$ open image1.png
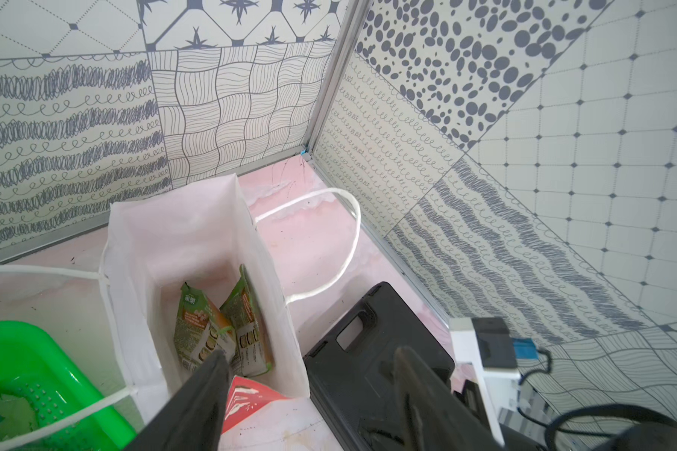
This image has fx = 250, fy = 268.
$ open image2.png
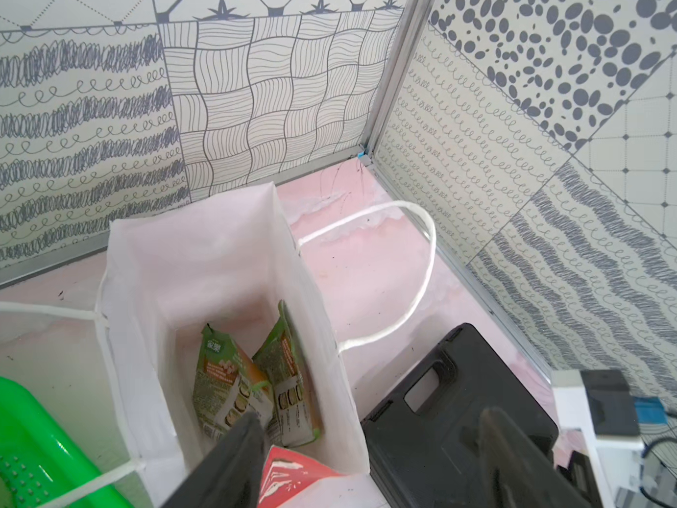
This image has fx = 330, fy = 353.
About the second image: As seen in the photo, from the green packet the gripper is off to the right.
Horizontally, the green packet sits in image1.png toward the left.
